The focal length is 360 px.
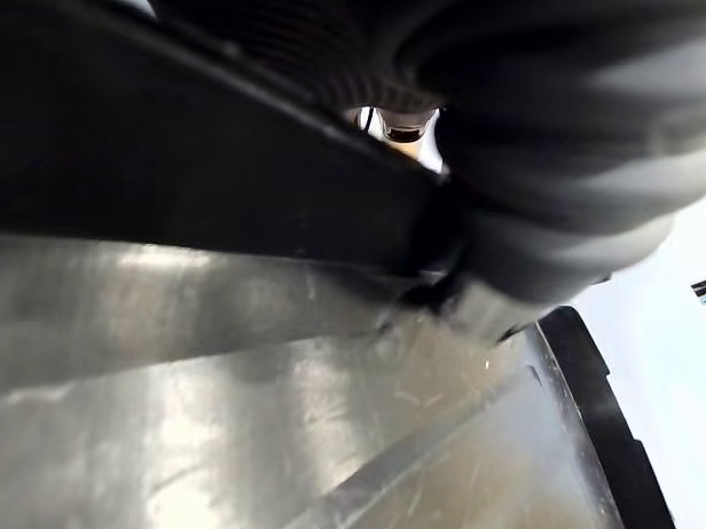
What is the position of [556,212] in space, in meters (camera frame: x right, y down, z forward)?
(0.051, -0.013, 0.090)

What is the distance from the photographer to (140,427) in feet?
0.270

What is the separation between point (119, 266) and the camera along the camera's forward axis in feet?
0.203

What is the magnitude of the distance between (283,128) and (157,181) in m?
0.024

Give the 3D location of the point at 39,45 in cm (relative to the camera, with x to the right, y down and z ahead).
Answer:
(-5.4, -3.8, 6.4)

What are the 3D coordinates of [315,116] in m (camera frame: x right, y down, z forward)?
(-0.007, -0.026, 0.066)

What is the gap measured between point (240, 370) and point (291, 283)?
0.022m

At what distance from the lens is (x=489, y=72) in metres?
0.074

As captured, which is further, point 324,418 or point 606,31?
point 324,418

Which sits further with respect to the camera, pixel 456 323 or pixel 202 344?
pixel 456 323

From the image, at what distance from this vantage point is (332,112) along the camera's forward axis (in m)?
0.071

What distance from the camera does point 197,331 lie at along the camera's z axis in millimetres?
67

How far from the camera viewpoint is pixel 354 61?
0.071m

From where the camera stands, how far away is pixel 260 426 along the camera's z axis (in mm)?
72

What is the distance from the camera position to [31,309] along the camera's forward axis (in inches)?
2.95

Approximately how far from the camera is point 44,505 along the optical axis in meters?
0.065

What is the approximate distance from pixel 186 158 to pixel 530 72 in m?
0.069

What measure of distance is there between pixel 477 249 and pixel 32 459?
0.109 m

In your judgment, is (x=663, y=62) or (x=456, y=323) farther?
(x=456, y=323)

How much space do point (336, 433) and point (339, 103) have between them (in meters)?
0.078

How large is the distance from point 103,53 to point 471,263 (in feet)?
0.277
